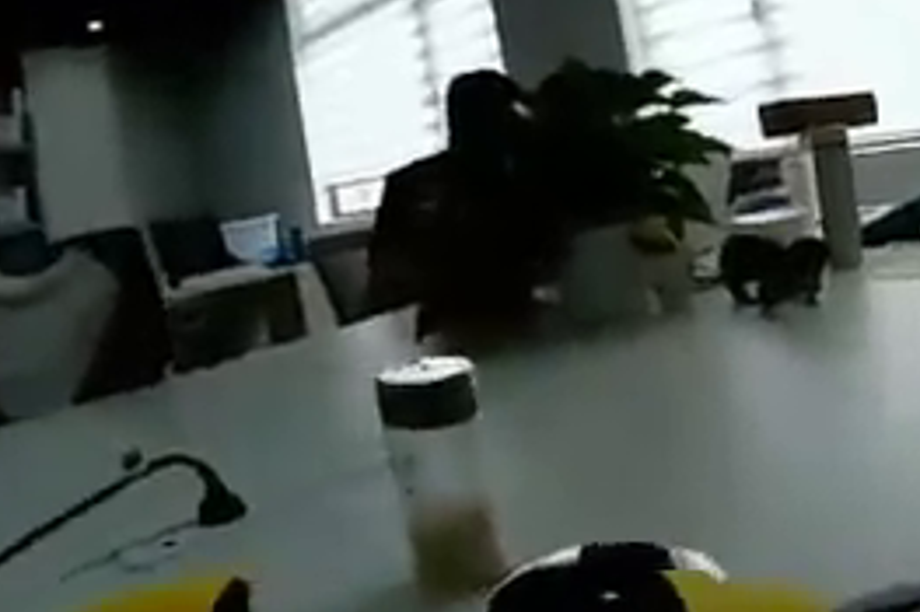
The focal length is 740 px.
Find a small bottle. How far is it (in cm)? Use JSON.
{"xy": [425, 400], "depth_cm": 36.0}
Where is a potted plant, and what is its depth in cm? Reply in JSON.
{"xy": [620, 141], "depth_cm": 95.4}
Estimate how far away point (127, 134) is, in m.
4.927
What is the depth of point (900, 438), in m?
0.437
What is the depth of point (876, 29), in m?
2.057
